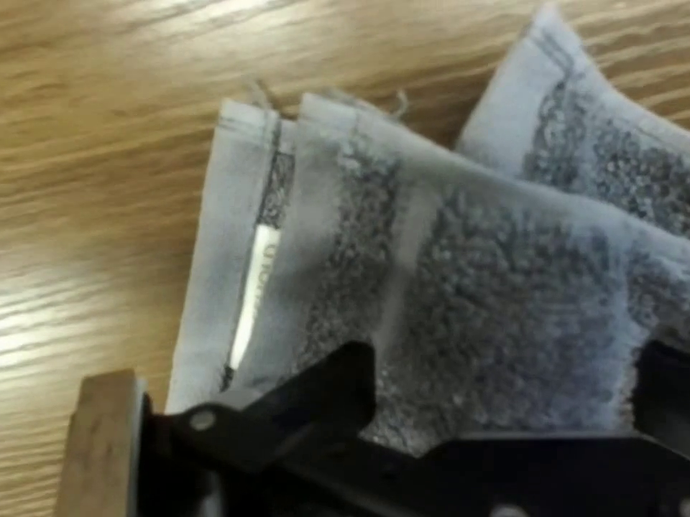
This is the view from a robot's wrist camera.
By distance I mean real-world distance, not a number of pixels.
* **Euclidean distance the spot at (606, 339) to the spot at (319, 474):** 100 millimeters
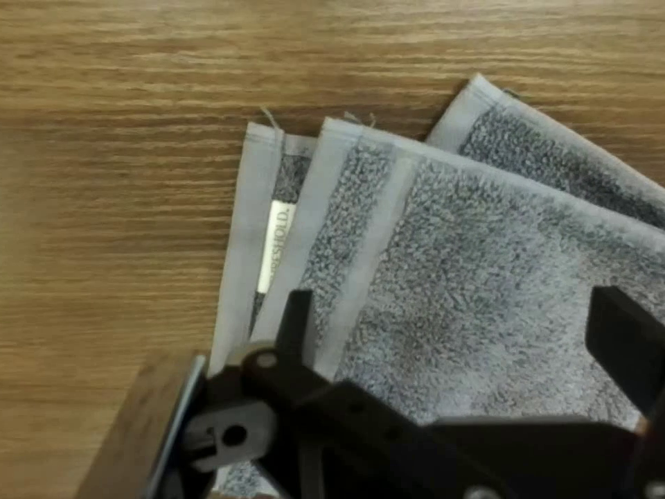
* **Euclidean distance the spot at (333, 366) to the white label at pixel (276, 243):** 70 millimeters
